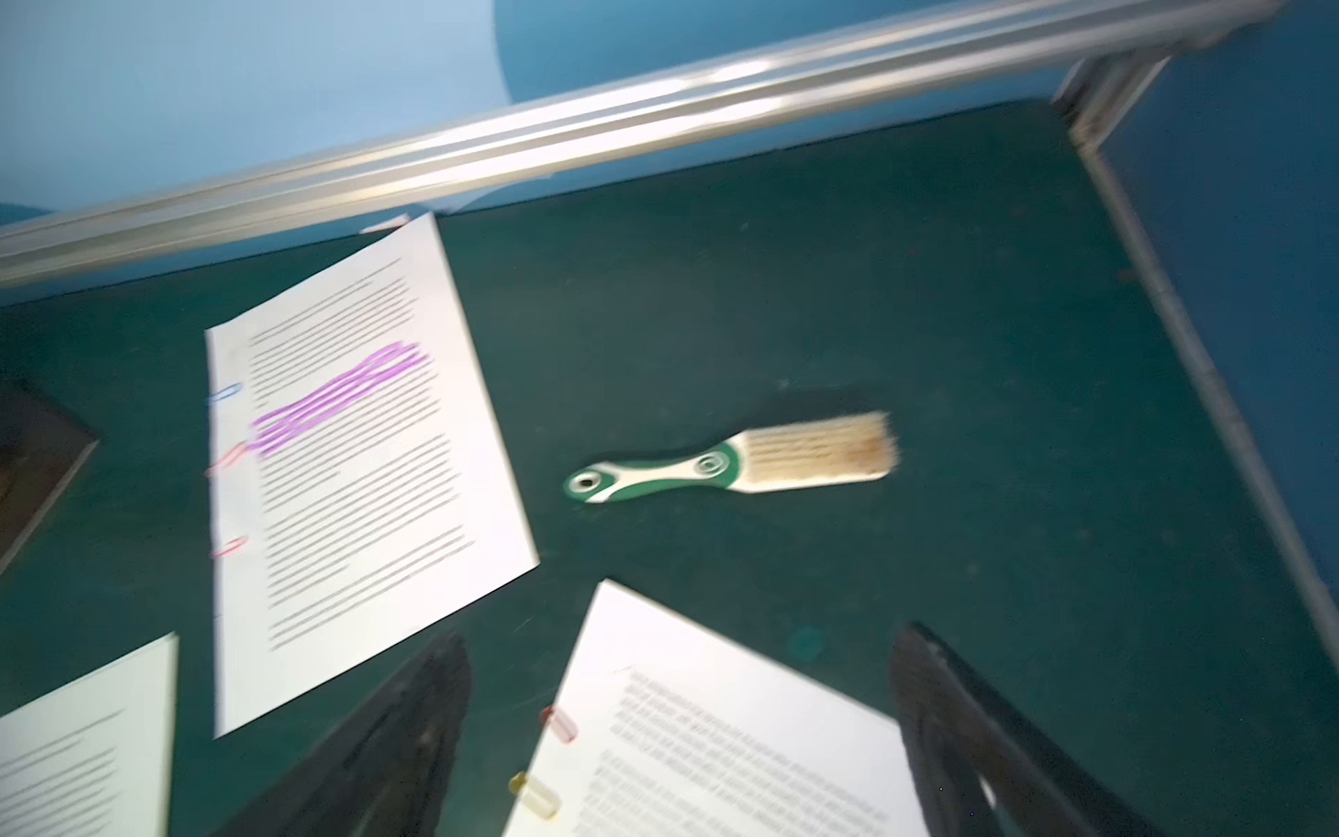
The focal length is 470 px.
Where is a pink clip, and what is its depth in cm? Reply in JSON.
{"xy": [555, 719], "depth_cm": 26.1}
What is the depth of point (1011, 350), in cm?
28.4
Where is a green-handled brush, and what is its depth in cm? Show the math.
Position in the image: (834, 451)
Edges: (564, 489), (895, 443)
Size in the image = √((895 − 564)² + (489 − 443)²) = 334 px
Actual size ≈ 19.8 cm
Distance from the camera = focal length × actual size ÷ size in the image = 470 × 19.8 ÷ 334 = 27.9 cm
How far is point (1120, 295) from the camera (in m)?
0.284
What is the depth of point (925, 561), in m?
0.255
